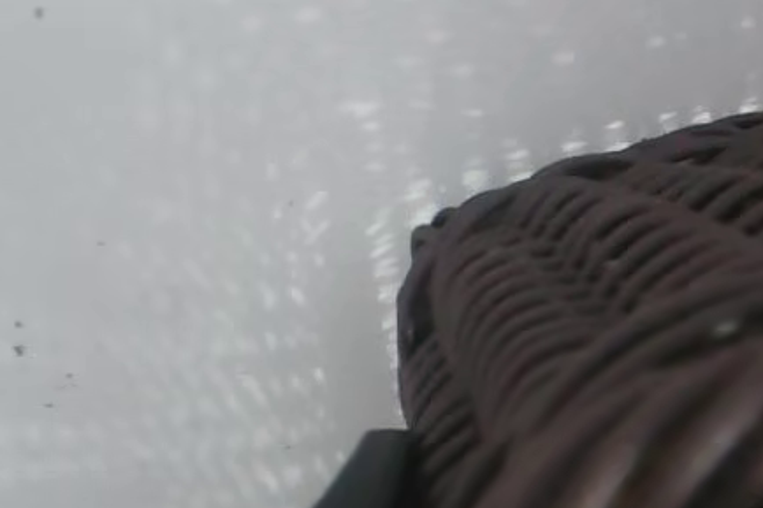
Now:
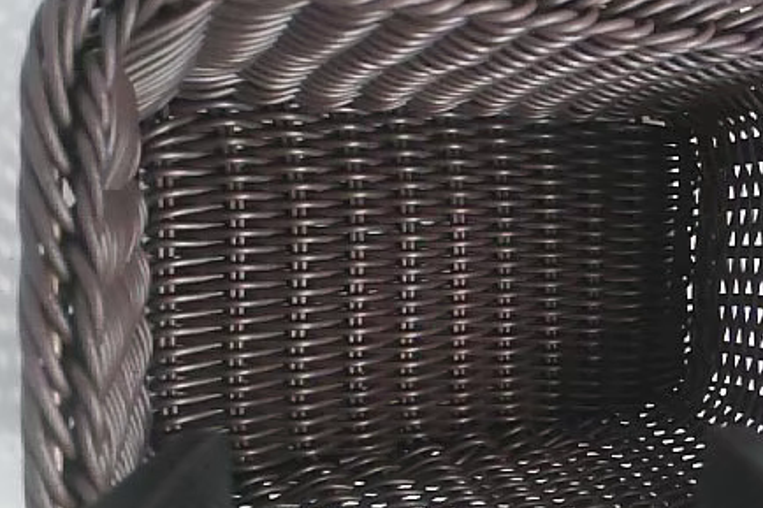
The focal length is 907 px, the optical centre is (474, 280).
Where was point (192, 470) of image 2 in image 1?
on the gripper
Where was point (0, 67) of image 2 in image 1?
[232, 203]
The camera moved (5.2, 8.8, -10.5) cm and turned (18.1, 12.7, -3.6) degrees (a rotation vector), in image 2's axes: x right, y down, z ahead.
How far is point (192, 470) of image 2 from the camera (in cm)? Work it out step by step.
In image 1: it moves with the camera, so can't triangulate
Depth by eye ≈ 10.0 cm
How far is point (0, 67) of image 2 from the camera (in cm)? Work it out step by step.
In image 1: (232, 203)
Lens distortion: small
Corrected for the turn = (232, 203) rotated by (-18.1, -12.7, 3.6) degrees = (-14, 477)
Disparity in y = 477 − 67 = 410 px
Pixels from centre = 477 − 280 = 197 px
Depth = (focal length × move down − pixels from centre × move ahead) / disparity = (907 × 8.8 − 197 × (-10.5)) / 410 = (7981.6 − (-2068.5)) / 410 = 10050.1 / 410 = 24.5 cm
